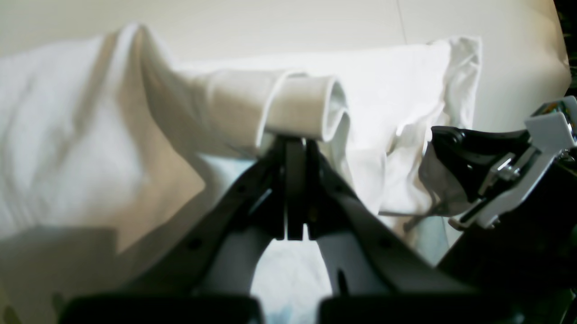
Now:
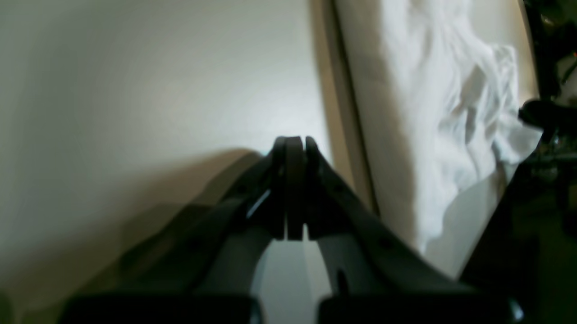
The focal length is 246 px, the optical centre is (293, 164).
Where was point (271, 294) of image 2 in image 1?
out of view
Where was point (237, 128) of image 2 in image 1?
out of view
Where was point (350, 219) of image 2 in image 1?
on the gripper
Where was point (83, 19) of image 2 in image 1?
out of view
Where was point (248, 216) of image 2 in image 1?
on the gripper
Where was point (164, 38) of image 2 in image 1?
out of view
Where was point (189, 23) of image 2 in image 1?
out of view
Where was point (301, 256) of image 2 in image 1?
out of view
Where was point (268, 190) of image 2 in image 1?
on the gripper
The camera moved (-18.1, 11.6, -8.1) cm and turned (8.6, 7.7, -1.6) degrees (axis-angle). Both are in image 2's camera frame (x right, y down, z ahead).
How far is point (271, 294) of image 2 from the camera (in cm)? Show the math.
In image 1: out of view, so can't triangulate
Estimated depth ≈ 12.4 cm
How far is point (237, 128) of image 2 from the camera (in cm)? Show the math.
In image 1: out of view, so can't triangulate
Estimated depth ≈ 12.1 cm
